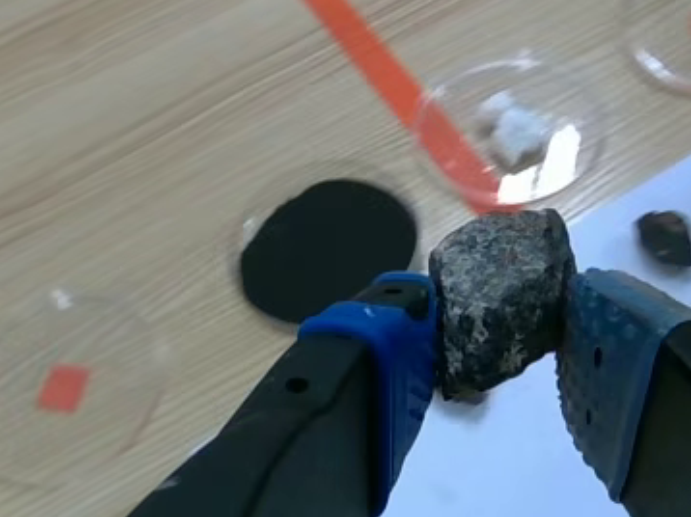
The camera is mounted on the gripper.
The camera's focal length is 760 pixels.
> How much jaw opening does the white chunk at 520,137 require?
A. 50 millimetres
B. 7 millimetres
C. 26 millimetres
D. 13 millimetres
C
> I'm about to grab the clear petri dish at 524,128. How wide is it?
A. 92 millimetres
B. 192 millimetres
A
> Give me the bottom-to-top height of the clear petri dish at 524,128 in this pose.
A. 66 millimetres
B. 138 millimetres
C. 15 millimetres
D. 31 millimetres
C
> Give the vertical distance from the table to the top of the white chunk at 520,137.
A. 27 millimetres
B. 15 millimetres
B
